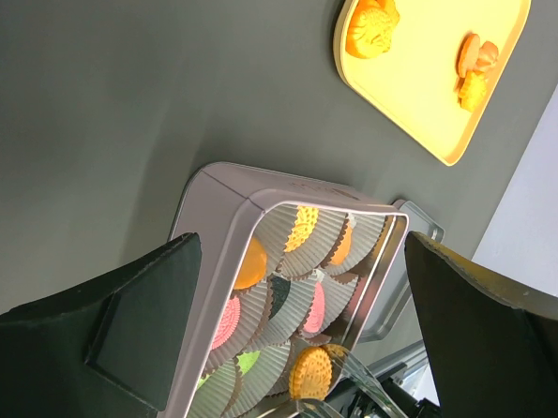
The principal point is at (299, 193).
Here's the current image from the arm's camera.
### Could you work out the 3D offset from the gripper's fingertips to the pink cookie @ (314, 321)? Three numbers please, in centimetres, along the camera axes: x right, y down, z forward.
[1.2, 9.1, 16.4]

